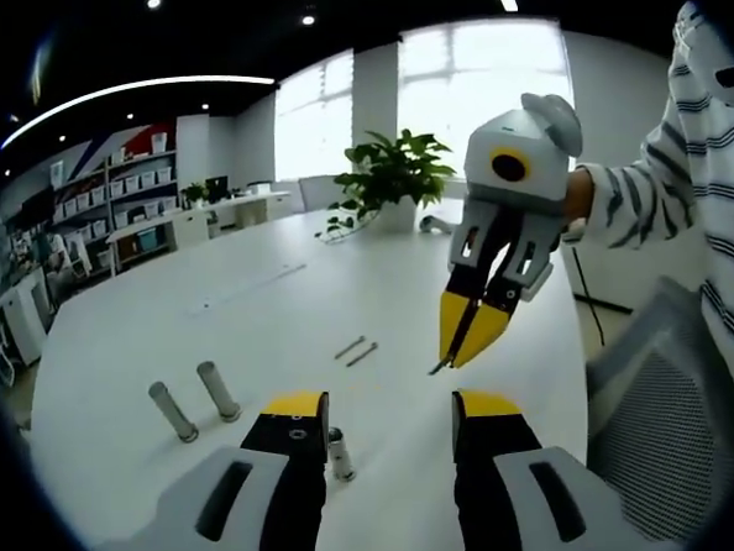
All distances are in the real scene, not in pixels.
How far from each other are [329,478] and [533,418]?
0.196m

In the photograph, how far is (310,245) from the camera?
75.6cm

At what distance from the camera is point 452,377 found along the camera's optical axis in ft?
0.853

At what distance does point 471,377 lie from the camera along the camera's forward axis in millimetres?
256

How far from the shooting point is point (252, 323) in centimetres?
37.2

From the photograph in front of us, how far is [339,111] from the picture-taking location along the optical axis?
2.887 meters

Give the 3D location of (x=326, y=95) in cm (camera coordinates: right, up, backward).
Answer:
(-59.1, 243.9, -292.5)

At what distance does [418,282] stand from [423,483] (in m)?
0.377

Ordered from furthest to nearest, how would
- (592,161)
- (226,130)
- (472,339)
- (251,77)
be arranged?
(226,130) → (251,77) → (592,161) → (472,339)

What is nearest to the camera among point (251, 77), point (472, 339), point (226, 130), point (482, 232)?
point (472, 339)

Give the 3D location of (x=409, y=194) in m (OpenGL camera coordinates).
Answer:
(0.129, 0.250, -0.774)

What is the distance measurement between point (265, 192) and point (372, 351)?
149.16 inches

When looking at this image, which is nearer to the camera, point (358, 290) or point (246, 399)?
point (246, 399)

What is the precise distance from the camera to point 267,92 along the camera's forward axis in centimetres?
361.3

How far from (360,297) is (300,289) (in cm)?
11.6

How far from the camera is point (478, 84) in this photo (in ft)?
5.929

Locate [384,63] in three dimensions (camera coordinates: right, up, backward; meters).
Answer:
(0.147, 2.370, -2.213)

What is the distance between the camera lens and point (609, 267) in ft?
4.926

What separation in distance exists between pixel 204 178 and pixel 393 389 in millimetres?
5573

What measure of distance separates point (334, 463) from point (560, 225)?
231 millimetres

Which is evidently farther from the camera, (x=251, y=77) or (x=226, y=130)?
(x=226, y=130)

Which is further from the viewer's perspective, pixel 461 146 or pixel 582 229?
pixel 461 146

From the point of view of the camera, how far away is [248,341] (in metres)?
0.328
